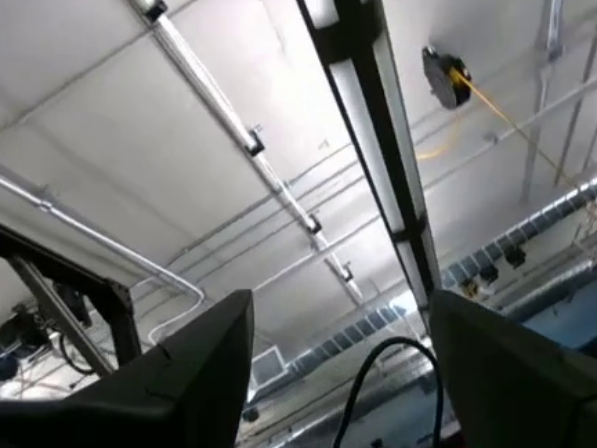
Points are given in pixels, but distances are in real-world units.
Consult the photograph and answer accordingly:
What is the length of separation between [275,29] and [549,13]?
5.796 feet

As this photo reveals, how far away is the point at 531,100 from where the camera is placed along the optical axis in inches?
127.91

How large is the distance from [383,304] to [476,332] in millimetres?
4155

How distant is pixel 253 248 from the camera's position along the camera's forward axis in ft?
10.29

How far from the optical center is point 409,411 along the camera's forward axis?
190.32 inches

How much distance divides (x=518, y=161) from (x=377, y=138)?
8.560ft

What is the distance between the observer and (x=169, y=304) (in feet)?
10.58

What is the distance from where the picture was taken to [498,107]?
3150mm

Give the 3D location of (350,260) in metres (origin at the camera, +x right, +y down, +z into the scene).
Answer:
(0.432, 0.307, 3.747)

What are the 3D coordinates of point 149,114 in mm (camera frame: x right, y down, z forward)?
(-695, -513, 2104)

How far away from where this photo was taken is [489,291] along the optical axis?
4802 millimetres

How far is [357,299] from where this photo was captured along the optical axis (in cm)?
425.9

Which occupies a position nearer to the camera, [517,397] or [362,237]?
[517,397]

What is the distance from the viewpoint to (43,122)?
6.312 ft

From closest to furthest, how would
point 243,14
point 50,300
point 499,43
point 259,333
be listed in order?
point 50,300, point 243,14, point 499,43, point 259,333

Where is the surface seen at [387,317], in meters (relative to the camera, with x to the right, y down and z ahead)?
(0.820, 0.859, 4.121)

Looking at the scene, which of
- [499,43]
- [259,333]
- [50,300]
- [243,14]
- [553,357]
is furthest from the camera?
[259,333]

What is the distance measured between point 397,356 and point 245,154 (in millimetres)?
3314

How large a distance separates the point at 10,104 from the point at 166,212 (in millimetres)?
978

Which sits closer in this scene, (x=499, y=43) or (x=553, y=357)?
(x=553, y=357)

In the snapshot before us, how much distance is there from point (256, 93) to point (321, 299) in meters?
2.22

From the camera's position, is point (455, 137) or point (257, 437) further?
point (257, 437)

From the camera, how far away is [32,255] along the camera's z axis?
667mm
